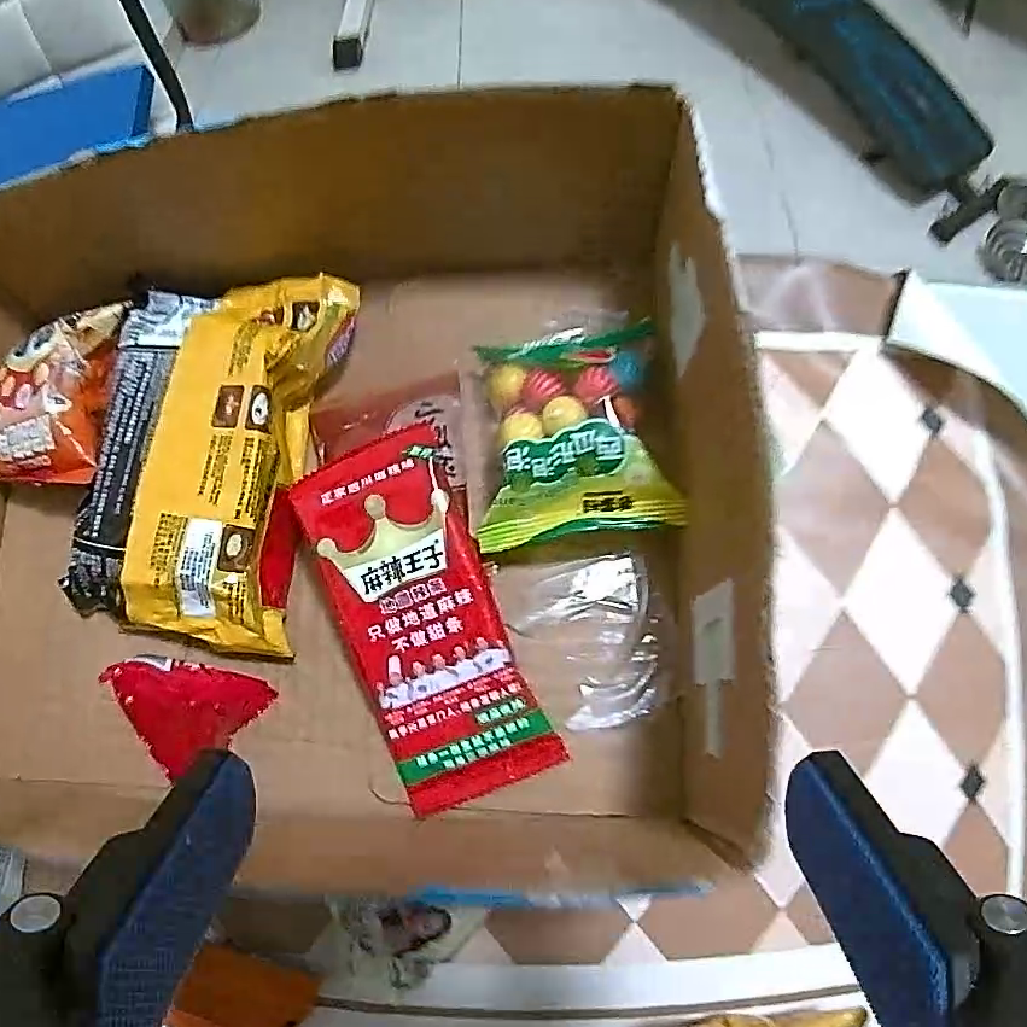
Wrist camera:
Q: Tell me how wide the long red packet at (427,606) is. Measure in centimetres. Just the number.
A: 6
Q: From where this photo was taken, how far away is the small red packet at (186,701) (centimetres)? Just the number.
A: 26
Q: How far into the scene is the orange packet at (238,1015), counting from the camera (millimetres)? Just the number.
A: 246
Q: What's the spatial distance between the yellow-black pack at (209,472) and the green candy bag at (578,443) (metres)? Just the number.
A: 0.14
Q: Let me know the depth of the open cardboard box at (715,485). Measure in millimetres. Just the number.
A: 238
